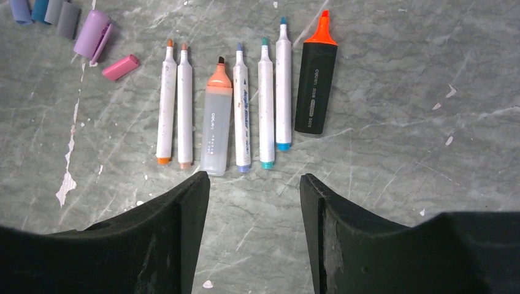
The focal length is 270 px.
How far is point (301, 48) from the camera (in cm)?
22.7
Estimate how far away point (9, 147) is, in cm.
27.2
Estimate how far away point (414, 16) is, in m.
0.214
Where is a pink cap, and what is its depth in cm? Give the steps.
Pixel: (121, 67)
Edge pixels: (105, 77), (137, 58)
Span in the image = sqrt((137 - 105)**2 + (77 - 58)**2) = 37 px
Physical span ~ 3.5 cm
Depth = focal length * physical span / span in the image = 270 * 3.5 / 37 = 25.5 cm
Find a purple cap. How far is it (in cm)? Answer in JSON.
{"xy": [92, 34], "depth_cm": 22.5}
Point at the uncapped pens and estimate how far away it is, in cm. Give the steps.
Pixel: (241, 110)
Edge pixels: (239, 43), (243, 171)
Span in the image = sqrt((243 - 239)**2 + (171 - 43)**2) = 128 px
Physical span ~ 11.1 cm
Depth = focal length * physical span / span in the image = 270 * 11.1 / 128 = 23.4 cm
